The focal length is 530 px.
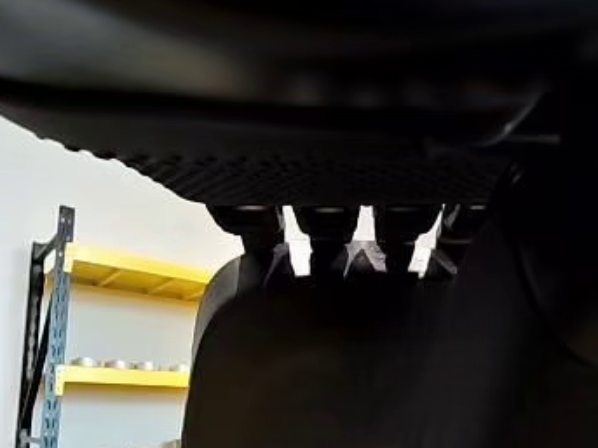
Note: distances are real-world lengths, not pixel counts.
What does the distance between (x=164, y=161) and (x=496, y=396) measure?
53mm

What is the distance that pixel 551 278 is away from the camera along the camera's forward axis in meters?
0.054

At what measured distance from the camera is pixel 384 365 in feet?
0.312

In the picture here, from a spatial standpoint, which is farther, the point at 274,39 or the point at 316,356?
the point at 316,356

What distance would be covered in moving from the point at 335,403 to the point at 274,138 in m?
0.054

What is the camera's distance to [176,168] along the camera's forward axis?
0.080 metres

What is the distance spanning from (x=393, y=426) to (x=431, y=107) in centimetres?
5.9

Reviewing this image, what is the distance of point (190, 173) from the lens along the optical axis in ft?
0.266

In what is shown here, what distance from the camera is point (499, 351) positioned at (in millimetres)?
58

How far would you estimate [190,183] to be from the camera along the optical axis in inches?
3.37

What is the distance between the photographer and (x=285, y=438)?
10.1 cm

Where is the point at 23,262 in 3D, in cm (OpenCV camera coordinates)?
(-82.4, 12.7, 172.2)

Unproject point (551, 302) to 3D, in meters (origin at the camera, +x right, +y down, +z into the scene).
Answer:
(0.027, 0.008, 0.054)

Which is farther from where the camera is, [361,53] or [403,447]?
[403,447]

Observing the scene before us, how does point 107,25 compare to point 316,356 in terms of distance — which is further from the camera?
point 316,356

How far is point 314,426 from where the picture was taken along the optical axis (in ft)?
0.325

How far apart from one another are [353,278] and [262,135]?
47 millimetres

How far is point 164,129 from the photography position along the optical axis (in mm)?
69

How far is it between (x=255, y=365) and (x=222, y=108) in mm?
54

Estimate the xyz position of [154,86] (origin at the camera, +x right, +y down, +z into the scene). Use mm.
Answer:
(-15, -14, 63)

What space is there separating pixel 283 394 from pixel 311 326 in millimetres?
14
